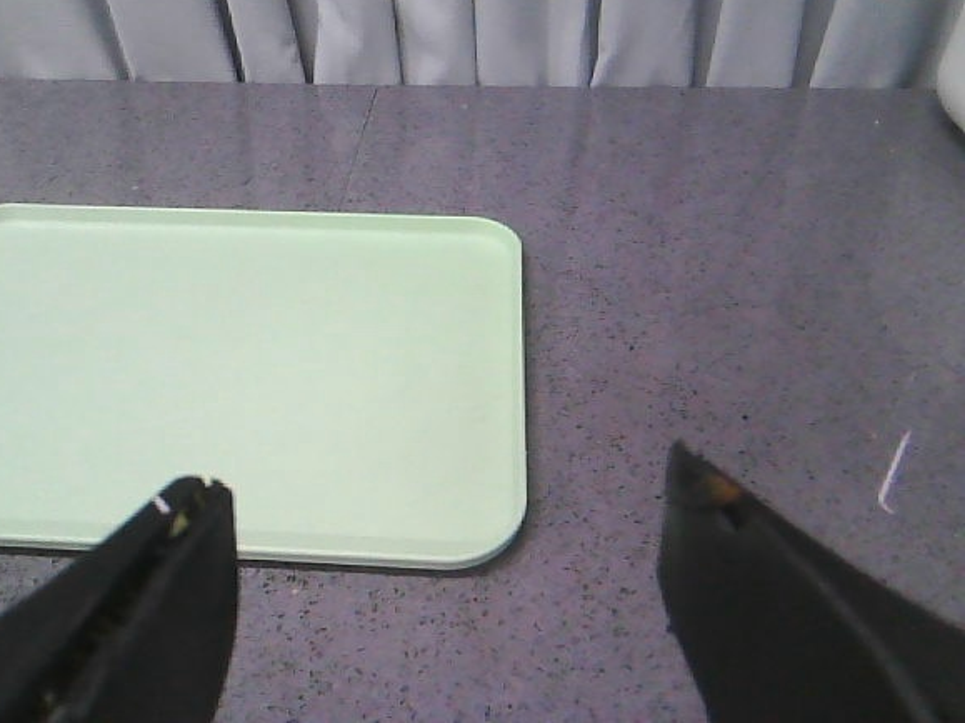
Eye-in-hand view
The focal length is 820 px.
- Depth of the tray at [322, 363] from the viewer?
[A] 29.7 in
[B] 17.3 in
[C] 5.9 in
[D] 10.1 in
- [B]
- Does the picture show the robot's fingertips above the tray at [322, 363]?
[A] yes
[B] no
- [B]
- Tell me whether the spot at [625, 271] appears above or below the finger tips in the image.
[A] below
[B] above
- [B]
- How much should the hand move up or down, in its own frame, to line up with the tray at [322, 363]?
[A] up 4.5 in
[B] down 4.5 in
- [B]
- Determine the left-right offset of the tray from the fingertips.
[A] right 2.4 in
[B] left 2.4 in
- [B]
